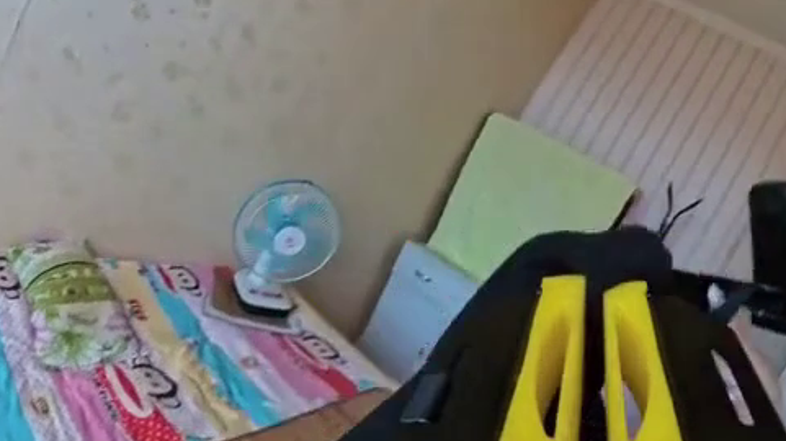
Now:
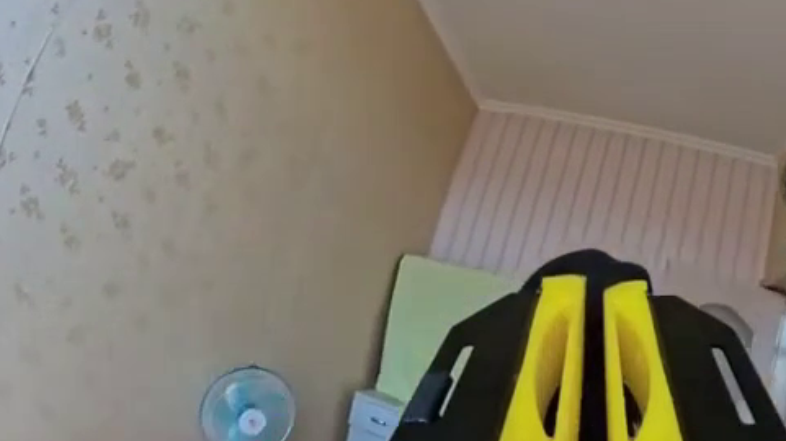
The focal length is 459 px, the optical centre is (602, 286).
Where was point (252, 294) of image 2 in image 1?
[320, 104]
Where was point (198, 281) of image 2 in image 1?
[264, 73]
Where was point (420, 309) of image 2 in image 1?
[497, 170]
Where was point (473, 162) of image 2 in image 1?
[590, 37]
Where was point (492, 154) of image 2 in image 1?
[613, 34]
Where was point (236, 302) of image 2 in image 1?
[300, 108]
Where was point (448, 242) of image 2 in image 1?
[543, 110]
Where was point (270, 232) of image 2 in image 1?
[357, 42]
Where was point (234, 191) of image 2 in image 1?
out of view
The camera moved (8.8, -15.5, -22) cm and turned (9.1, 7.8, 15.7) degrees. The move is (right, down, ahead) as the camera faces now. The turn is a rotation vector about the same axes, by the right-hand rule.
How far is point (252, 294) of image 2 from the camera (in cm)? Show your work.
In image 1: (320, 104)
Lens distortion: too large to triangulate
Estimated depth ≈ 156.8 cm
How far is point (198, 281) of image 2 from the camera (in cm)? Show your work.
In image 1: (264, 73)
Lens distortion: too large to triangulate
Estimated depth ≈ 128.7 cm
